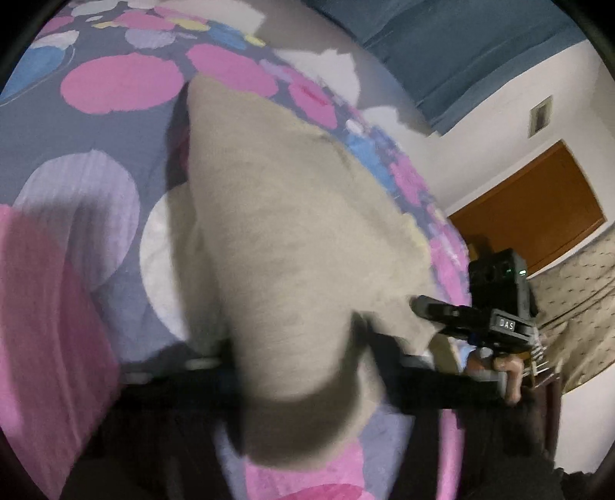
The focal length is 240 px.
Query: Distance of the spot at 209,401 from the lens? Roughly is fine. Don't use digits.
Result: Sixty-six millimetres
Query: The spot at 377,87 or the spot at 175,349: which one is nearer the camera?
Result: The spot at 175,349
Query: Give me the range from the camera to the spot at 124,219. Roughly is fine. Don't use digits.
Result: Ninety-one millimetres
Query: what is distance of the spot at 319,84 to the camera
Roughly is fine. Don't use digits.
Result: Four hundred sixty-five millimetres
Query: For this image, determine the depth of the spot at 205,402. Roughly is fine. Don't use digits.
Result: Sixty-five millimetres
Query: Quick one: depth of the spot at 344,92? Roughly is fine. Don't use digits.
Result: Six hundred forty millimetres
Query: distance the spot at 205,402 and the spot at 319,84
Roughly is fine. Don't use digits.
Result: Six hundred twenty-five millimetres
